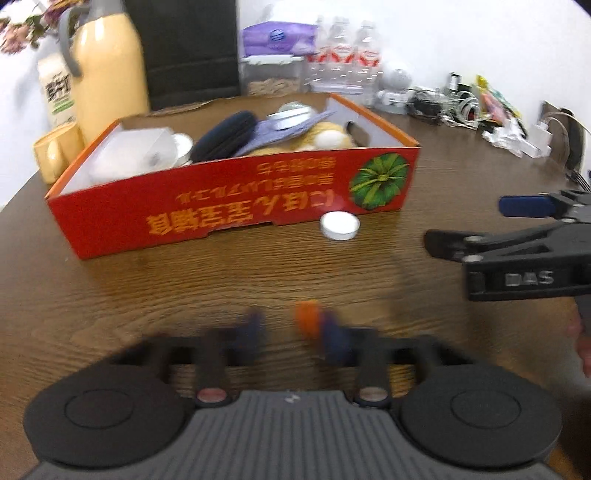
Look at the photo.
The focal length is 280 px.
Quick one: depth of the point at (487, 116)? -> The depth is 54.3 centimeters.
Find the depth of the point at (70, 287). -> I'd estimate 17.9 centimeters.
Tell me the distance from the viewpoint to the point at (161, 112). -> I'd say 32.7 centimeters.
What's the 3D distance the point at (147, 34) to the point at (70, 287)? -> It comes to 49.3 centimeters.
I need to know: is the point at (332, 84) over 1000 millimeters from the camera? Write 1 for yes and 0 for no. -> 0
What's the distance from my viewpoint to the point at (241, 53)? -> About 43.1 centimeters.
